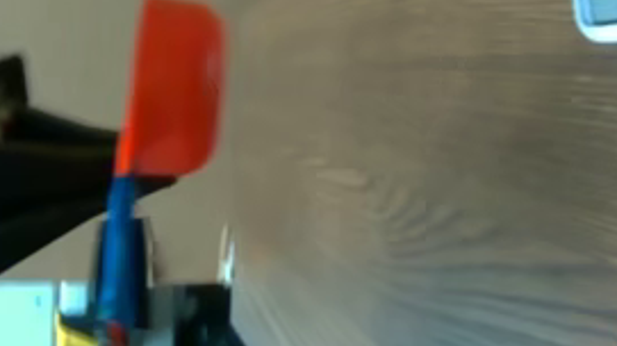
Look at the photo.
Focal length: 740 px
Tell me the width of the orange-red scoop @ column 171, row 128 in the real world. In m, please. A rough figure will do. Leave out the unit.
0.03
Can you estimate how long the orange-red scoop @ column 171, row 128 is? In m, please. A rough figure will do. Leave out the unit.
0.06
